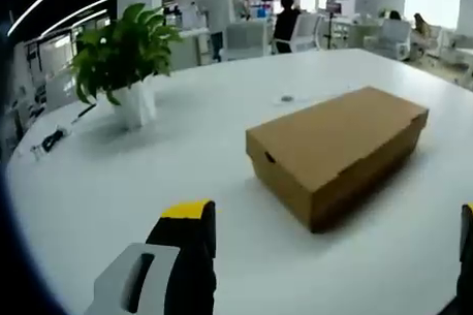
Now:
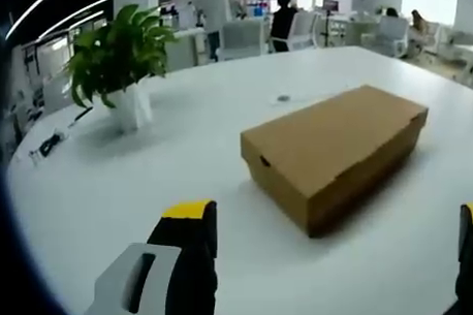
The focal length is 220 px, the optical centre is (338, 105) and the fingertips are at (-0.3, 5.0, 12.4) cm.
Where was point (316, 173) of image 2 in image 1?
[319, 170]
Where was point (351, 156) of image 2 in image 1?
[354, 153]
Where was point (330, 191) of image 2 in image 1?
[333, 187]
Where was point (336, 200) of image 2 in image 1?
[338, 196]
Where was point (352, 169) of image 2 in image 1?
[355, 166]
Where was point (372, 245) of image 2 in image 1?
[373, 240]
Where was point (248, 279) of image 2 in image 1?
[249, 276]
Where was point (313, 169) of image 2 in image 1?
[316, 166]
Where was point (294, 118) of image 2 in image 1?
[297, 117]
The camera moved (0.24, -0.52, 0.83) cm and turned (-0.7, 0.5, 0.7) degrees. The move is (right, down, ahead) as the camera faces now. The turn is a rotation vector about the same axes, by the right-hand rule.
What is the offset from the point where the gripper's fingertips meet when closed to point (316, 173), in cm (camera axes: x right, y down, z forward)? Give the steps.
In image 1: (319, 170)
Lens distortion: small
With the camera's turn undone = (319, 170) rotated by (0.7, -0.5, -0.7) degrees = (318, 167)
Shift in y = 167 - 173 = -6 px, too small to triangulate
Depth by eye ≈ 23.4 cm
Right of the camera ≈ -2.5 cm
Down from the camera ≈ 7.6 cm
Offset = (right, down, depth) - fingertips = (-2.5, 7.6, 23.4) - (-0.3, 5.0, 12.4) = (-2.2, 2.6, 11.0) cm
Would the fingertips close on that exact spot? no
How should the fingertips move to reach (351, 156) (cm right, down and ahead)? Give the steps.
In image 1: (354, 153)
Lens distortion: small
With the camera's turn undone = (354, 153) rotated by (0.7, -0.5, -0.7) degrees = (353, 150)
Shift in y = 150 - 156 = -6 px, too small to triangulate
Depth by eye ≈ 26.6 cm
Right of the camera = (x - centre x) × depth / focal length = (351 - 338) × 26.6 / 220 = 1.6 cm
Down from the camera = (y - centre y) × depth / focal length = (156 - 105) × 26.6 / 220 = 6.2 cm
Offset = (right, down, depth) - fingertips = (1.6, 6.2, 26.6) - (-0.3, 5.0, 12.4) = (1.9, 1.2, 14.2) cm
Would the fingertips close on that exact spot? no
